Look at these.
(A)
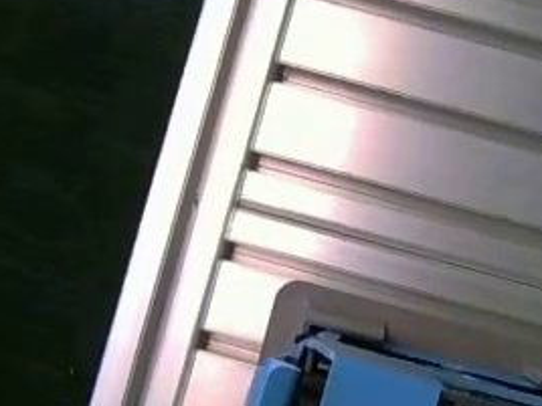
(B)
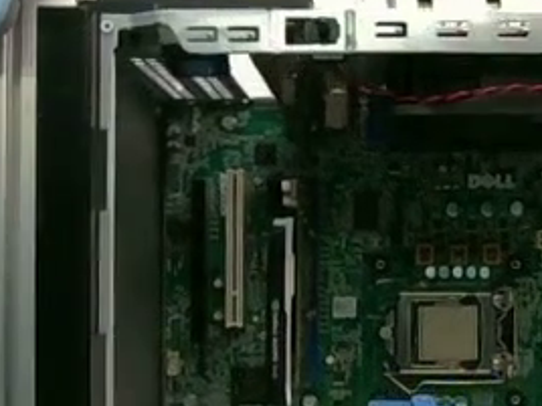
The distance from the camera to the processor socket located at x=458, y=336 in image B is 42.4 centimeters.
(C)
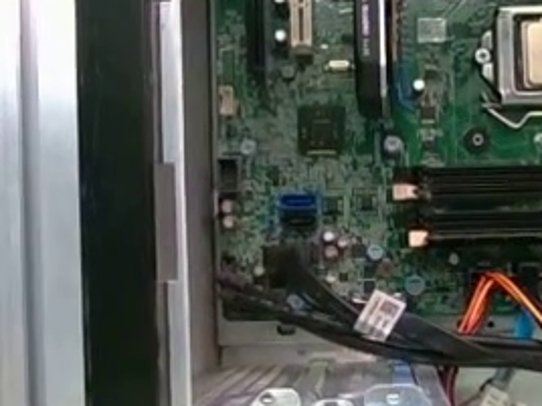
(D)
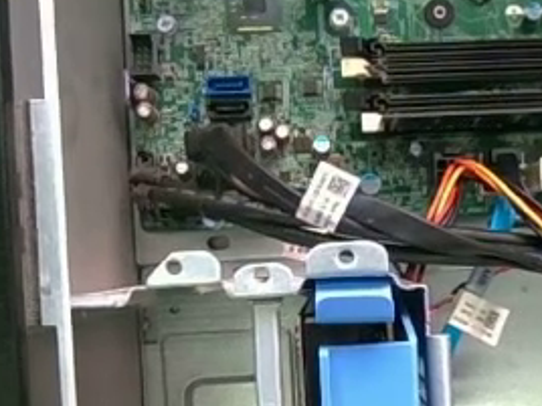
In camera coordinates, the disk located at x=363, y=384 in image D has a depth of 16.7 centimeters.
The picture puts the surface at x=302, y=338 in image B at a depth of 38.9 centimeters.
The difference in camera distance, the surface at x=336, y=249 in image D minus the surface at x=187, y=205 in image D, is -10.2 centimeters.
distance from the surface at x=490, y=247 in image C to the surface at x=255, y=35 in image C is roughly 14.3 centimeters
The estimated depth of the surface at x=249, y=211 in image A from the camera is 34.5 centimeters.
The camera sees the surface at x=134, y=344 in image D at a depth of 31.8 centimeters.
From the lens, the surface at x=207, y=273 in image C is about 35.0 centimeters away.
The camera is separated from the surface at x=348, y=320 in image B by 43.8 centimeters.
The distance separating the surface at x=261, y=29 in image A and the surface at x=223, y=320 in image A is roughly 12.5 centimeters.
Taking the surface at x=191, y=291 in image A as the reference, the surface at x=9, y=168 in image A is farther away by 85.0 centimeters.
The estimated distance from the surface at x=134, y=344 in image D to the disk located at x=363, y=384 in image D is 16.8 centimeters.
